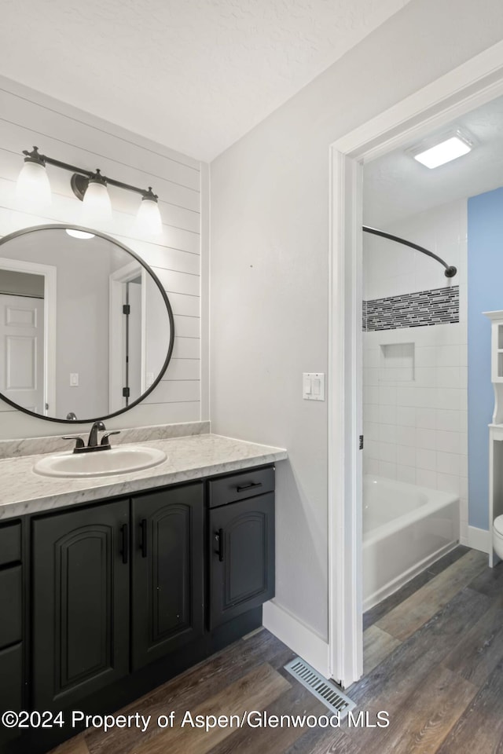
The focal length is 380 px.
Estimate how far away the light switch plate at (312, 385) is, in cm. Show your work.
Edge pixels: (313, 372), (313, 400)
Actual size ≈ 12.0 cm
Size in pixels = 400 - 372 = 28 px
Depth = focal length · actual size / size in pixels = 380 · 12.0 / 28 = 162.9 cm
